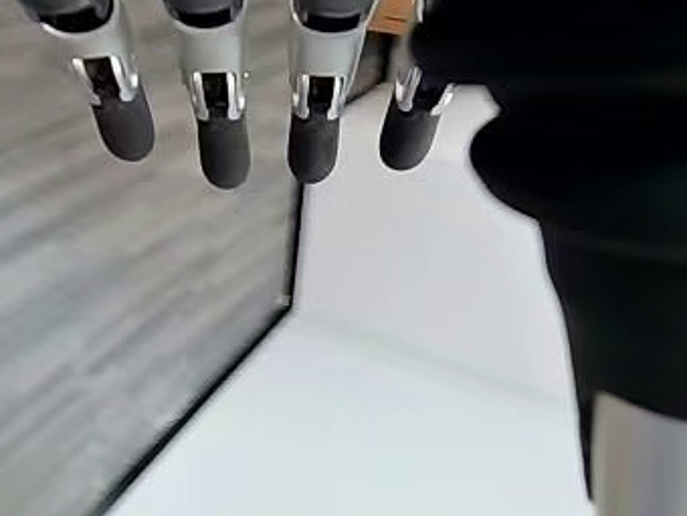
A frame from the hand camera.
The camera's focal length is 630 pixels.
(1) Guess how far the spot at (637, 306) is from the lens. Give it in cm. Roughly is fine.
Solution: 7 cm.
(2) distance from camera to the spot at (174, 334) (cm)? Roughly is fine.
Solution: 139 cm.
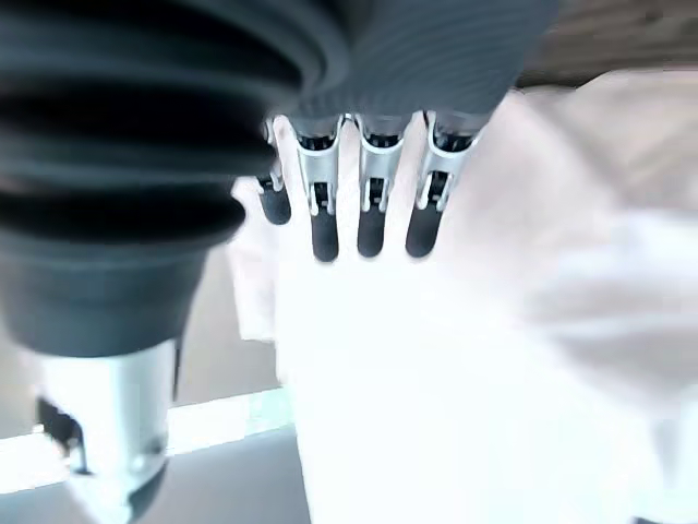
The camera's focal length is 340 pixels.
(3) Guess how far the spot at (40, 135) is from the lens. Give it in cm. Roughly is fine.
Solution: 5 cm.
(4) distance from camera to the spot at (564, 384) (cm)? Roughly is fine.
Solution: 24 cm.
